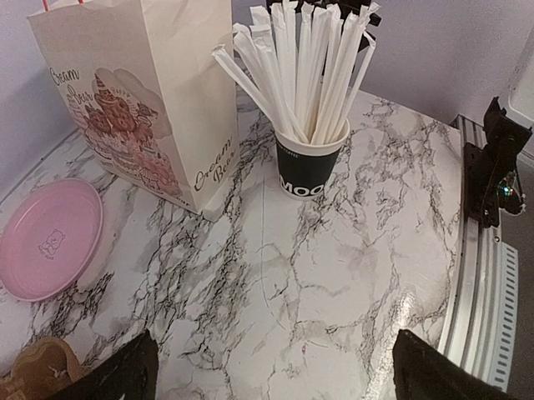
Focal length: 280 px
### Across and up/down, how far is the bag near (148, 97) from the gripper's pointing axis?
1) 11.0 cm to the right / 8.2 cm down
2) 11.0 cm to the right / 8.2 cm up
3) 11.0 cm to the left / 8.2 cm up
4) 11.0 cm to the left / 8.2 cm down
3

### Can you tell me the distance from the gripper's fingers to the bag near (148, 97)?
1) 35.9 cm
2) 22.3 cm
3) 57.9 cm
2

